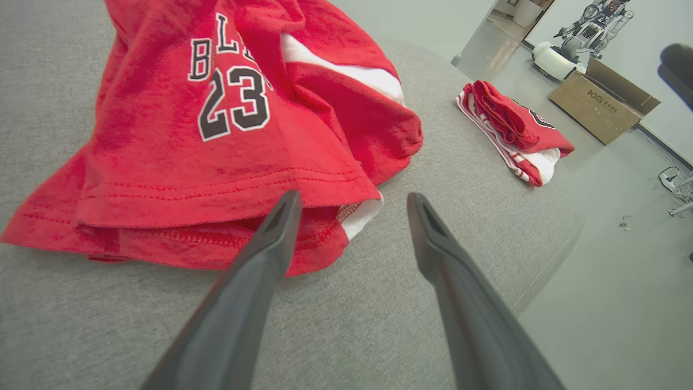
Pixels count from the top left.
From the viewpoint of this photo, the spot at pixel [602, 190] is 1330 millimeters away.
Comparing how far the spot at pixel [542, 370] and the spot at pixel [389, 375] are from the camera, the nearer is the spot at pixel [542, 370].
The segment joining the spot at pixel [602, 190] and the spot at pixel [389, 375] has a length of 1759 millimeters.
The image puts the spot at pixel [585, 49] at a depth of 2639 millimeters.
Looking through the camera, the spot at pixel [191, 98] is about 116 millimeters away.
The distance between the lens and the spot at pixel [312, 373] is 145 millimeters.
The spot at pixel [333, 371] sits 150 millimeters from the camera.
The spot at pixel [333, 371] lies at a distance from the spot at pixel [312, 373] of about 13 millimeters.
